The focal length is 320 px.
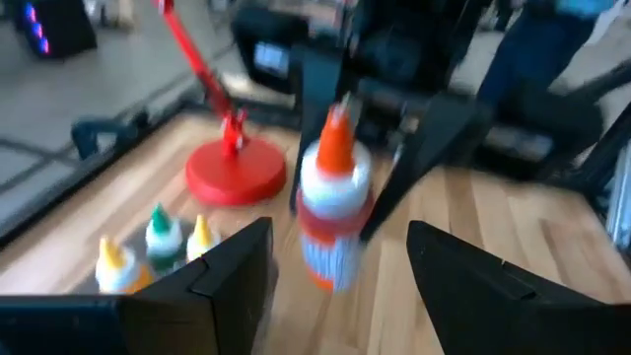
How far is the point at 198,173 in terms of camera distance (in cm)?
44.8

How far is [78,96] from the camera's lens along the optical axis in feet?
8.083

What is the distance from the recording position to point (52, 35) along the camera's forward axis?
2.797 meters

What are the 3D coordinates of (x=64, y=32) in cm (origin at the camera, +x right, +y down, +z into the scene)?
(-230.1, -134.8, 287.1)

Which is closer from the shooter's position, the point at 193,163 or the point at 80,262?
the point at 80,262

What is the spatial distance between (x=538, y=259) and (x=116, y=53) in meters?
3.851

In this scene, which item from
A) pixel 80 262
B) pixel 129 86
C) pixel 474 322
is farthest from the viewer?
pixel 129 86

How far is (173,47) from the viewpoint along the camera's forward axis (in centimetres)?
344.6

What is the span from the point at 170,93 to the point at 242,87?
2.268m

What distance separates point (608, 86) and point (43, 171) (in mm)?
2358

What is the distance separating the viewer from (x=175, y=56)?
3260 mm

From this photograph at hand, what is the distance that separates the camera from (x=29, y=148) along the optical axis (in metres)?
1.919

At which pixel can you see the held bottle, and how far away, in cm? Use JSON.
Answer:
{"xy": [333, 201], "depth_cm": 12.0}

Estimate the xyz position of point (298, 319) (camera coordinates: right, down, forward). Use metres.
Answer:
(-0.020, 0.140, 0.322)

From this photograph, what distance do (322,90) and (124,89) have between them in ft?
9.926

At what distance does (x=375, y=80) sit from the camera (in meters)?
0.173

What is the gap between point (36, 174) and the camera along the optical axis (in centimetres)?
174.9

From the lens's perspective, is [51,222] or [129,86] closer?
[51,222]
